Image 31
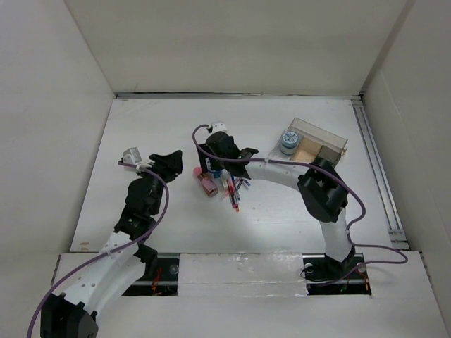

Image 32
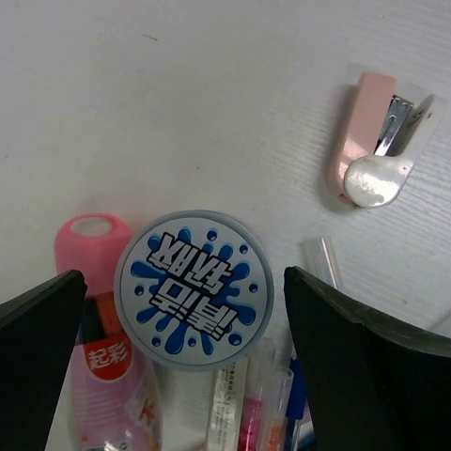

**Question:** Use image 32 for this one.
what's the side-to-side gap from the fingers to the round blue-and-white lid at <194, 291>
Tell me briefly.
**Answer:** 0.5 centimeters right, roughly.

